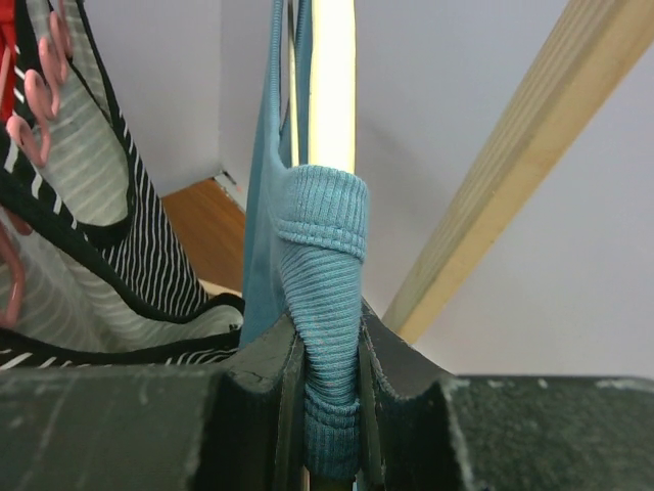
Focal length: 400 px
depth check: point (429,221) vs point (151,64), which is farther
Reply in plain English.
Answer: It's point (151,64).
How much more distant from the viewpoint is point (622,179) than point (430,280)? Reply in plain English.
Answer: About 78 millimeters.
Find the real distance, not the image one, between point (126,168) and point (395,99). Reply in plain English.
Answer: Estimated: 279 millimeters.
Which one is more in the foreground, point (395,99) or point (126,168)? Reply in plain English.
Answer: It looks like point (126,168) is nearer.
From the camera, how far is point (349,56)? Reply in plain English.
Answer: Roughly 108 millimeters.
Can you estimate how far point (622,179) is from point (151,64)? Reply in plain English.
Answer: It's about 596 millimeters.
Work out how far point (430,280) is from point (349,56). Reply in plain English.
Answer: They're about 150 millimeters apart.
